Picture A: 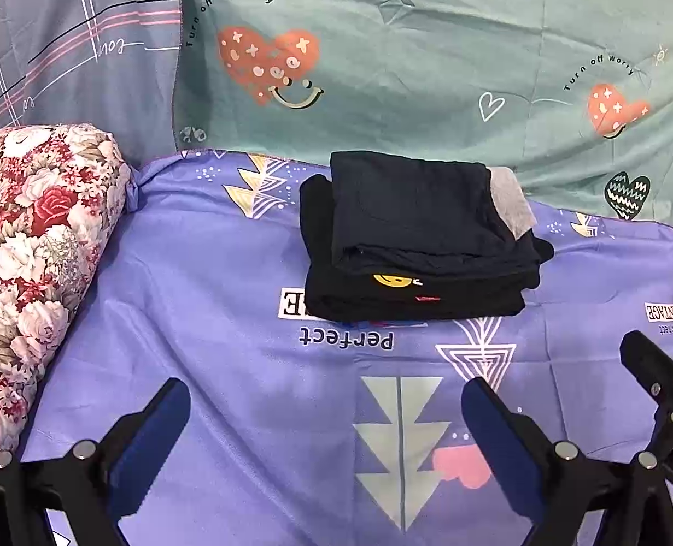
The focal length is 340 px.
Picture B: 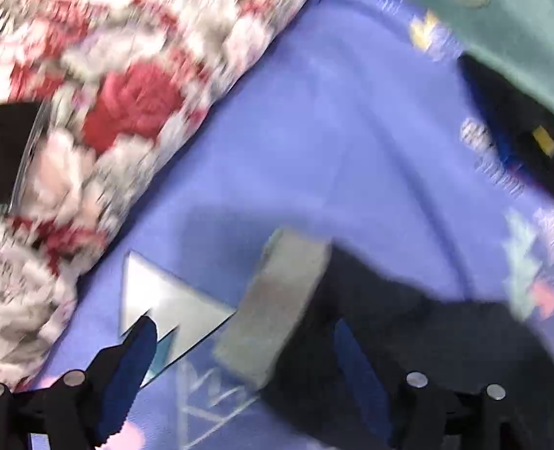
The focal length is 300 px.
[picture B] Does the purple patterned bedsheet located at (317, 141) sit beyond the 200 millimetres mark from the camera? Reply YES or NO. YES
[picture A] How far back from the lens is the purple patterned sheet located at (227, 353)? 346 millimetres
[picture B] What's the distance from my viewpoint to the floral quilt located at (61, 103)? 129 millimetres
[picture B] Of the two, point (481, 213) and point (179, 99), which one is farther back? point (481, 213)
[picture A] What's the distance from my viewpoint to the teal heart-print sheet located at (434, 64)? 405 millimetres
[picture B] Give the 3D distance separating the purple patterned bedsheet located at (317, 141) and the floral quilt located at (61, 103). 235 millimetres
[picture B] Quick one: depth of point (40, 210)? 126 millimetres
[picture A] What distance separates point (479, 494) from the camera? 256 millimetres
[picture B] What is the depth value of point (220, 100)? 292 millimetres
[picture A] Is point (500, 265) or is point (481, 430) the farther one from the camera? point (500, 265)
